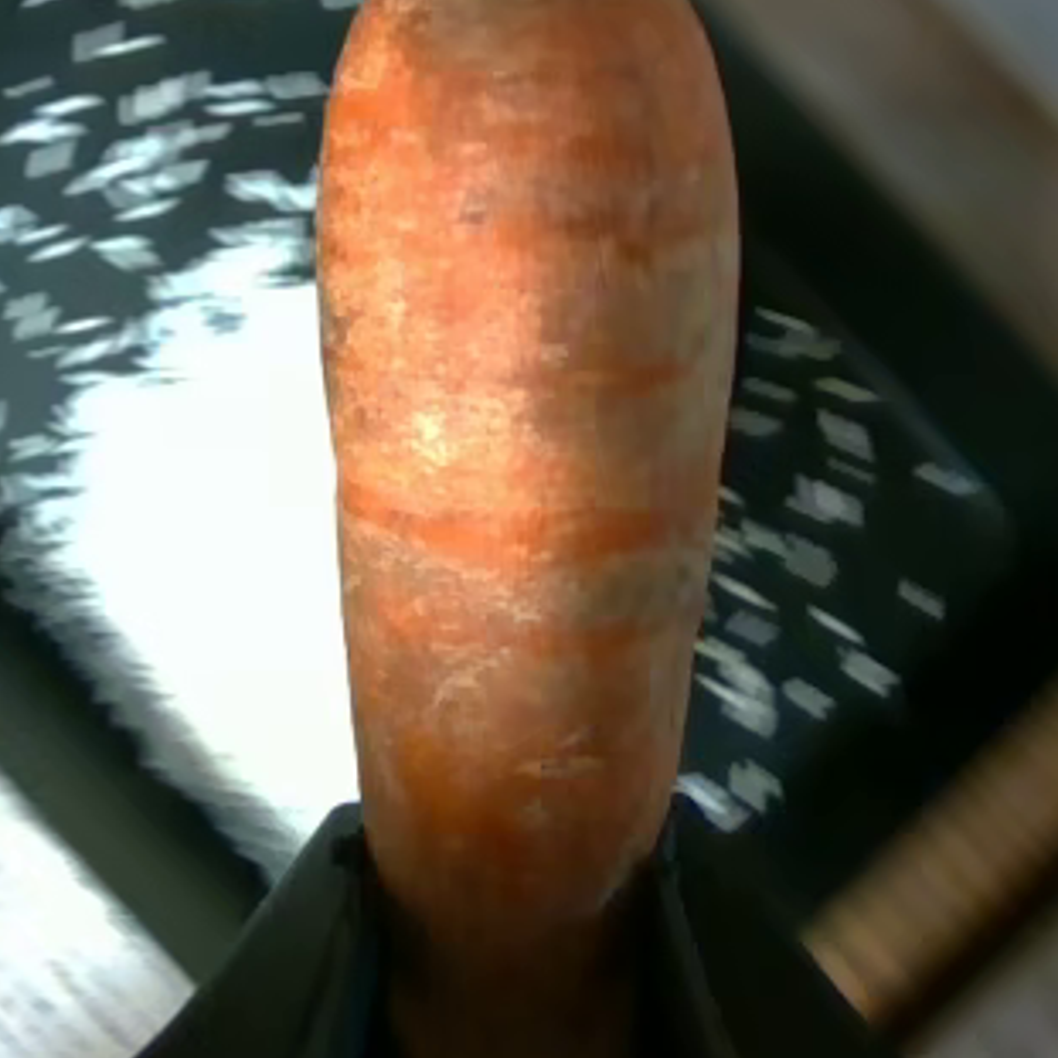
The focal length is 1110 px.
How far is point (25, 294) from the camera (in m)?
0.230
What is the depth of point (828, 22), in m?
0.245
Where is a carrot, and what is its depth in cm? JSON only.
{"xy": [529, 171], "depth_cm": 6.6}
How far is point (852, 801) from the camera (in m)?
0.236
